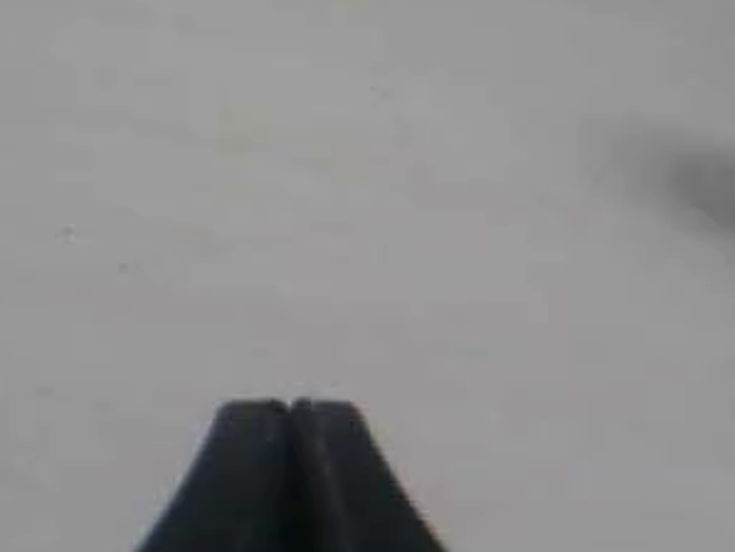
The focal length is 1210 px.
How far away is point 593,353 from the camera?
398mm

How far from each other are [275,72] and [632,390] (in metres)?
0.181

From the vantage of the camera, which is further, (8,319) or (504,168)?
(504,168)

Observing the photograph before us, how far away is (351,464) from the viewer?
0.103 metres

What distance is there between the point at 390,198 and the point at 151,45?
11.4 centimetres

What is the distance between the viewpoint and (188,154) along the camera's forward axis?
0.415 metres

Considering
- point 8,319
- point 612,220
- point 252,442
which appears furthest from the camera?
point 612,220

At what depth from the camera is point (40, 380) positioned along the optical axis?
327 millimetres

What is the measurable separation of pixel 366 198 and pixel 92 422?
141 mm

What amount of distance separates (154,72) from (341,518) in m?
0.372

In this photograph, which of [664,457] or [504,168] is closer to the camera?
[664,457]

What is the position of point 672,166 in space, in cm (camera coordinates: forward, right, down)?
(49.5, 12.2, -4.5)

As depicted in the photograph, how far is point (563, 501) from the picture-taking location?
0.349 meters

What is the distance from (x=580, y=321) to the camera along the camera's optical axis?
1.338ft

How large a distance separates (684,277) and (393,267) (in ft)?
0.365

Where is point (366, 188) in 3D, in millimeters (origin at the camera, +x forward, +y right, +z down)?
(429, 0, -31)

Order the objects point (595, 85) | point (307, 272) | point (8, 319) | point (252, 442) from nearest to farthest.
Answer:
point (252, 442) < point (8, 319) < point (307, 272) < point (595, 85)

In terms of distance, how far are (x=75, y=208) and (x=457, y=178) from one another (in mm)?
144

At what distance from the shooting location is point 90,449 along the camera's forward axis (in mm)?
316

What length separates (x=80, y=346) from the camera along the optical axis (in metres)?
0.340

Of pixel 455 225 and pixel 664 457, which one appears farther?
pixel 455 225

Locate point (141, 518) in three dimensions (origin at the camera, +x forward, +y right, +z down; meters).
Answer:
(0.306, -0.056, 0.060)

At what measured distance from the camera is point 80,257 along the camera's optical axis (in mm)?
365
